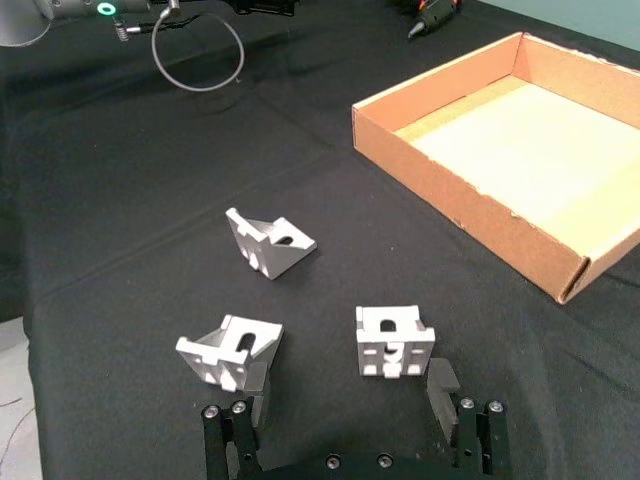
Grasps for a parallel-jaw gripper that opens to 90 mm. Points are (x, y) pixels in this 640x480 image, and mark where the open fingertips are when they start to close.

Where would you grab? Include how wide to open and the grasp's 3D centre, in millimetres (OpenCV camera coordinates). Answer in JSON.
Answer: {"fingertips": [[243, 214], [303, 281]], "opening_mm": 74, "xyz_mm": [-31, 3, 257]}

